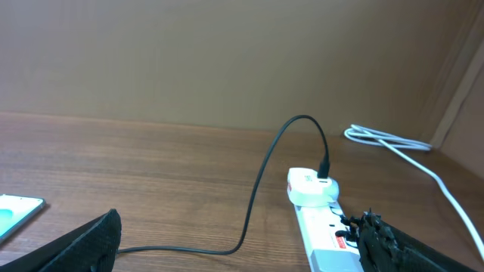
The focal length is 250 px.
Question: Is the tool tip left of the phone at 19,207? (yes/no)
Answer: No.

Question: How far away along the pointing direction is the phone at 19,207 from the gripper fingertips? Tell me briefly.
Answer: Approx. 17.6 centimeters.

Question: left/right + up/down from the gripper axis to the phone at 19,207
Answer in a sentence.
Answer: It's 29.0 centimeters to the left and 14.7 centimeters down in the gripper's frame.

